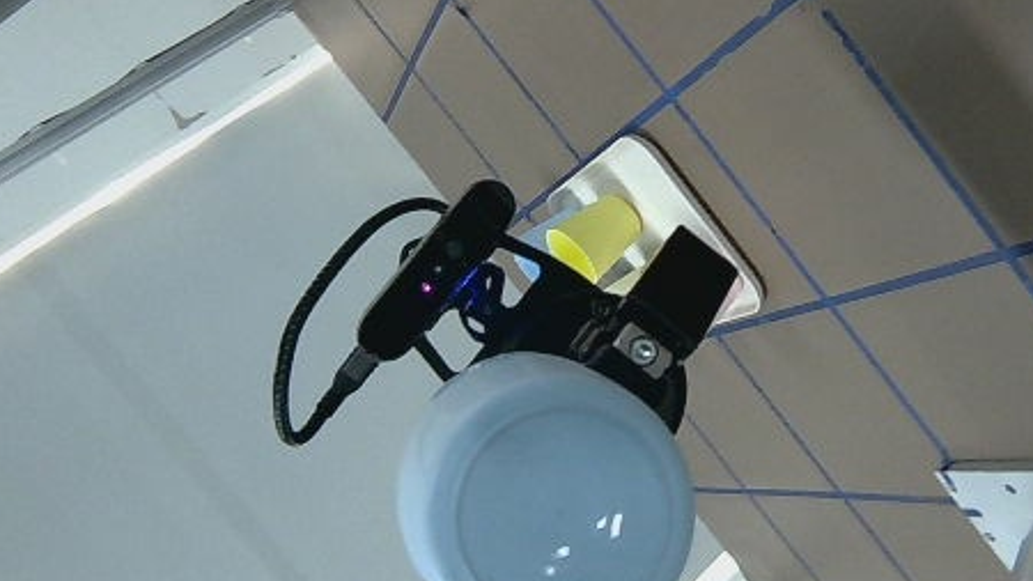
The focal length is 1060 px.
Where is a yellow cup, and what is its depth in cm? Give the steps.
Location: (591, 239)
Edges: (574, 214), (620, 256)
Span in pixels = √((620 − 574)² + (256 − 214)²) = 62 px
Real span ≈ 6.7 cm
Distance from the camera = focal length × real span ÷ span in pixels = 1060 × 6.7 ÷ 62 = 114.5 cm
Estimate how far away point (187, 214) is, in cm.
253.3
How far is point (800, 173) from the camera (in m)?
0.89
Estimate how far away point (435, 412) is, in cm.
23.6
